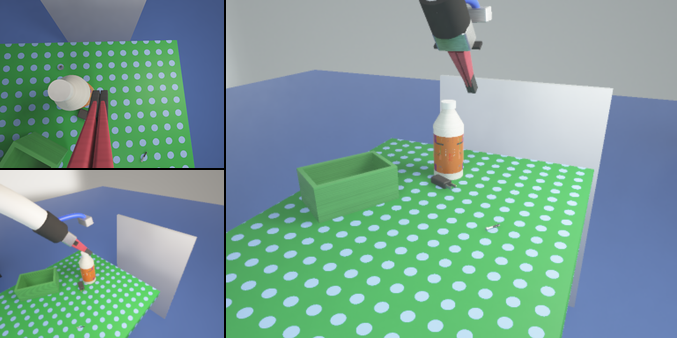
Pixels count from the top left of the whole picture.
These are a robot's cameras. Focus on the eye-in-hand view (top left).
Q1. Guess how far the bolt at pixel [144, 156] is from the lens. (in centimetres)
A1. around 29.1 centimetres

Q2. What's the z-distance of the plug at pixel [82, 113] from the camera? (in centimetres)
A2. around 28.7 centimetres

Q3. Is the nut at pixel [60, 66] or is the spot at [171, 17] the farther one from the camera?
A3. the spot at [171, 17]

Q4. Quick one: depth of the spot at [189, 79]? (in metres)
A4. around 1.094 metres

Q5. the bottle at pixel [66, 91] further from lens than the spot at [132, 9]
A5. nope

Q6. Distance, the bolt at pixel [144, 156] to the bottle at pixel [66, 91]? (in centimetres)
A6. around 27.6 centimetres

